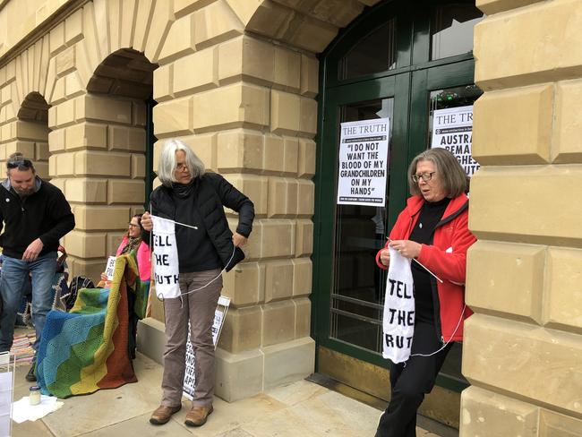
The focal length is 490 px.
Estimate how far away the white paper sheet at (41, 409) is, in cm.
381.1
